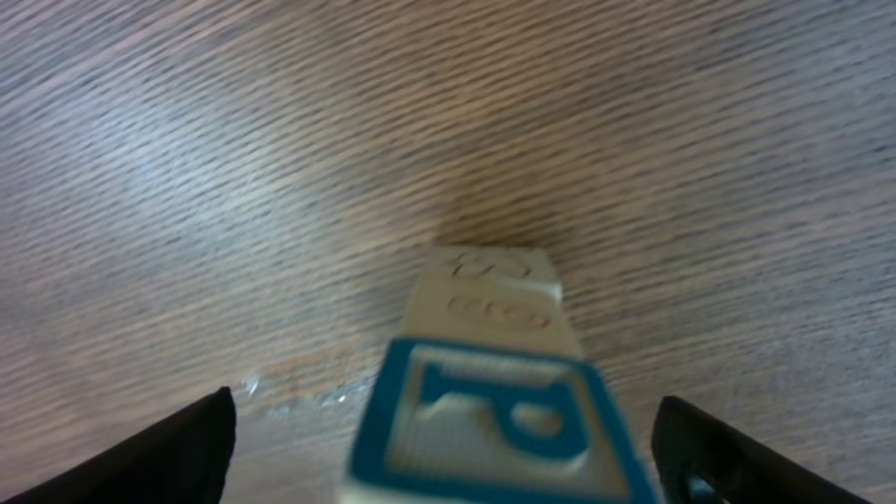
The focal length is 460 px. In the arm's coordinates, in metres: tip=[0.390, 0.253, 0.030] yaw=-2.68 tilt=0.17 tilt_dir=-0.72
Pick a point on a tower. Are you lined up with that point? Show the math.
Tower: at (485, 371)
Spot straight below the gripper: (452, 334)
Error right in the image ≈ 0.008 m
Error up in the image ≈ 0.027 m, ignoring height (the point only appears below the landing spot because of the viewpoint)
Image right, in the arm's axes = (cos(yaw), sin(yaw)) = (cos(-2.68), sin(-2.68)) = (-0.895, -0.445)
Image up, in the arm's axes = (-sin(yaw), cos(yaw)) = (0.445, -0.895)
Move = error right × image right + error up × image up = 0.008 × (-0.895, -0.445) + 0.027 × (0.445, -0.895) = (0.005, -0.028) m
Target = tip + move = (0.390, 0.253) + (0.005, -0.028) = (0.395, 0.225) m
Length of the move = √(0.005² + (-0.028)²) = 0.028 m
Lined up (within 0.02 m)? 0.028 ≥ 0.02, so no
